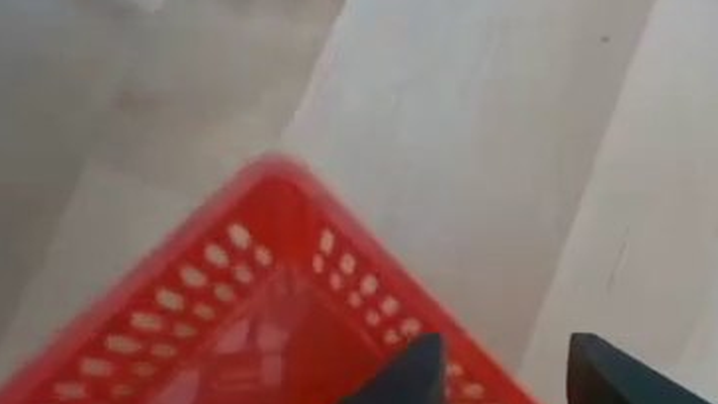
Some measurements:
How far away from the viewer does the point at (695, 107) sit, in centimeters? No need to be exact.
20 centimeters.
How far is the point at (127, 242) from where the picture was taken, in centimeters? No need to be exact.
19 centimeters.
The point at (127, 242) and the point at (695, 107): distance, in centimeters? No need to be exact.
18 centimeters.
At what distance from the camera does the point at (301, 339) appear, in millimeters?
186 millimeters.
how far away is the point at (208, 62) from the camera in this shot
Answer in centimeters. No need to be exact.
20 centimeters.
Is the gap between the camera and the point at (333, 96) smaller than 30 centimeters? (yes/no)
Yes.
